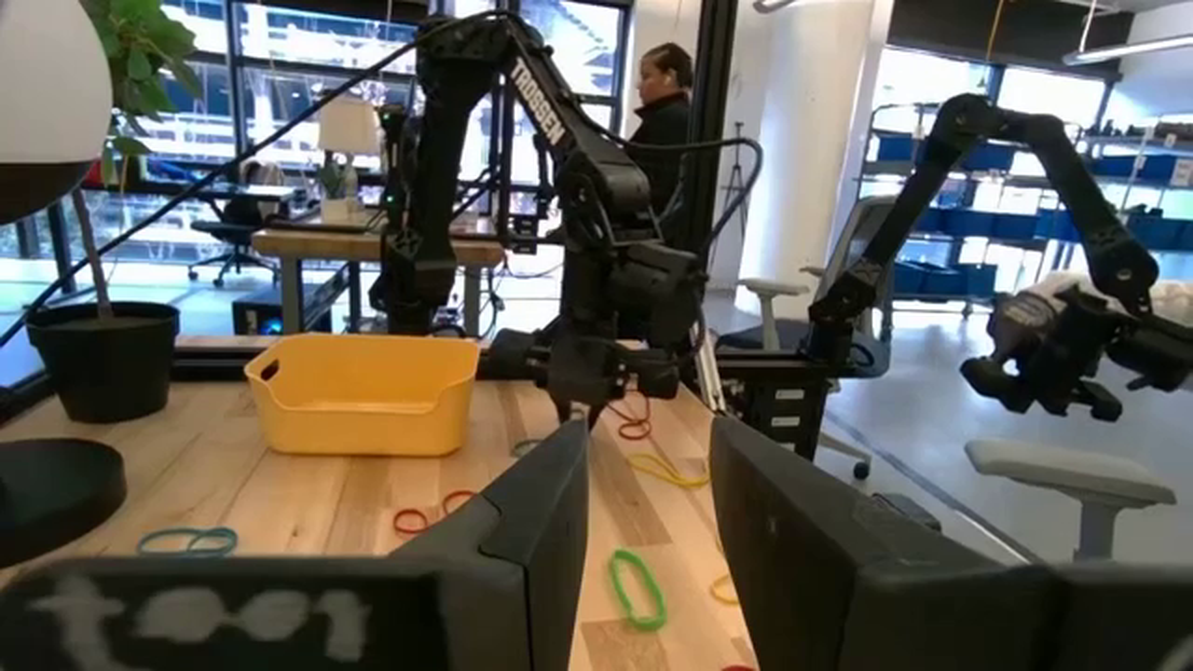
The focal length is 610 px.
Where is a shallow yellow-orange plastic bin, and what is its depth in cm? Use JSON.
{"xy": [358, 394], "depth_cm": 66.9}
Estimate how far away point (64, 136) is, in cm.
36.3
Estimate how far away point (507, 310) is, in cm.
329.3
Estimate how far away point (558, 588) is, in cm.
7.1
